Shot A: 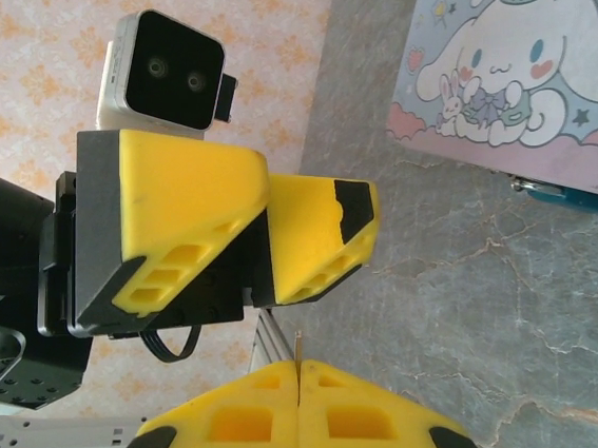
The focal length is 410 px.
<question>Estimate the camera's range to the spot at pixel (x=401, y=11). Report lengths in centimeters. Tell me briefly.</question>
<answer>Around 41.8 centimetres.</answer>
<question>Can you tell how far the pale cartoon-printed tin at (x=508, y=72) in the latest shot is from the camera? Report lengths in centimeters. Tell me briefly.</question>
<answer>Approximately 16.7 centimetres.</answer>
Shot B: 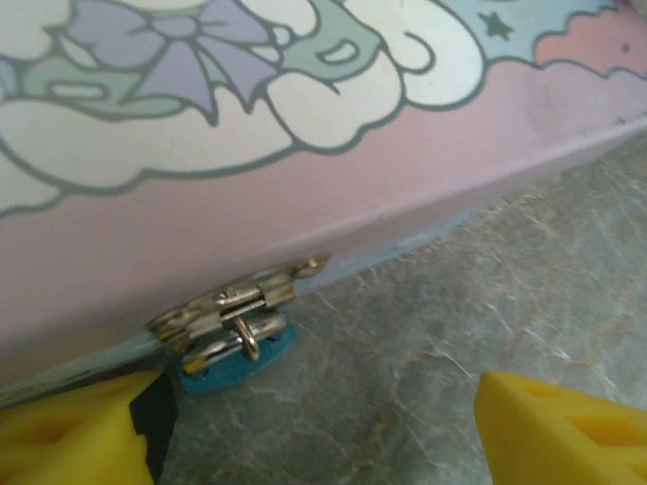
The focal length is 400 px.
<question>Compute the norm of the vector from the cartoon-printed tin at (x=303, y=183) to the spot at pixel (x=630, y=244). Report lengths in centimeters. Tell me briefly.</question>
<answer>Around 17.4 centimetres.</answer>
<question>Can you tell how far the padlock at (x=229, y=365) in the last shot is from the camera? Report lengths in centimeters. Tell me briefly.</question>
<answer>Somewhere near 8.9 centimetres.</answer>
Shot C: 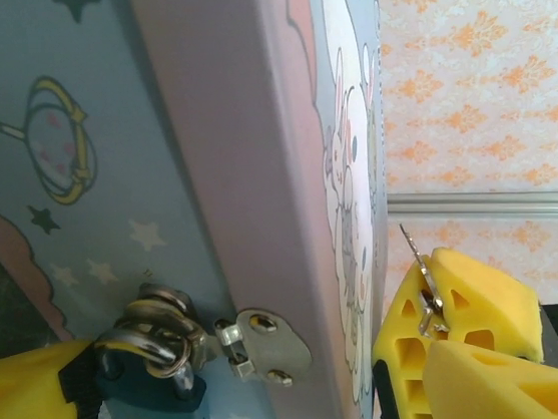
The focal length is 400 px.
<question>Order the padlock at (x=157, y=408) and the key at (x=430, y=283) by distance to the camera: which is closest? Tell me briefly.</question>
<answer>Should be the padlock.</answer>
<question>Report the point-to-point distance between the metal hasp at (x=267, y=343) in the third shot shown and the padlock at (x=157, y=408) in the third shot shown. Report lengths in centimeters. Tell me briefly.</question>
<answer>Somewhere around 2.9 centimetres.</answer>
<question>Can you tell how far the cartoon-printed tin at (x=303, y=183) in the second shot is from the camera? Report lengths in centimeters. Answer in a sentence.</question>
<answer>I'd say 4.8 centimetres.</answer>
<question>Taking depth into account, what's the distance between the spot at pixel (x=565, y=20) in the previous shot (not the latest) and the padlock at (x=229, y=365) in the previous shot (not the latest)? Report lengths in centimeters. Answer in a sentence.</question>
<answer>The distance is about 9.3 centimetres.</answer>
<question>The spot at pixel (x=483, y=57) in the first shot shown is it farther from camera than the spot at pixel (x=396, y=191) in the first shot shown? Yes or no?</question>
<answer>No</answer>
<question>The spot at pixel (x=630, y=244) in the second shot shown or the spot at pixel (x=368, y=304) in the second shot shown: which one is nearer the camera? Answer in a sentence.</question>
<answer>The spot at pixel (x=368, y=304) in the second shot shown is nearer the lens.</answer>
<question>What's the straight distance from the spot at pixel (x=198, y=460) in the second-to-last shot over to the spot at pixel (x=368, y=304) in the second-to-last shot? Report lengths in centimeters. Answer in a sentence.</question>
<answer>That's roughly 6.1 centimetres.</answer>
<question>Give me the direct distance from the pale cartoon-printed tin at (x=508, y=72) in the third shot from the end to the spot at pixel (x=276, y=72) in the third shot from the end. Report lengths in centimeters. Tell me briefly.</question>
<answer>Approximately 58.9 centimetres.</answer>
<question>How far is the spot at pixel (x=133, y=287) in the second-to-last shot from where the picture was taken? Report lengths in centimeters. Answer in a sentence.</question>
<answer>The depth is 4.2 centimetres.</answer>
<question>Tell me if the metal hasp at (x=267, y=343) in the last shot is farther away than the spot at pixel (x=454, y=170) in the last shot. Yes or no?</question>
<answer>No</answer>
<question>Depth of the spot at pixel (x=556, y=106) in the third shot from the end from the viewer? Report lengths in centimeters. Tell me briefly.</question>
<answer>Maybe 14.4 centimetres.</answer>
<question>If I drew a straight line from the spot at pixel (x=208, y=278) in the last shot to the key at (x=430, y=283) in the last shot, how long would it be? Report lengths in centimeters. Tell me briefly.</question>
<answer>Straight line: 8.3 centimetres.</answer>
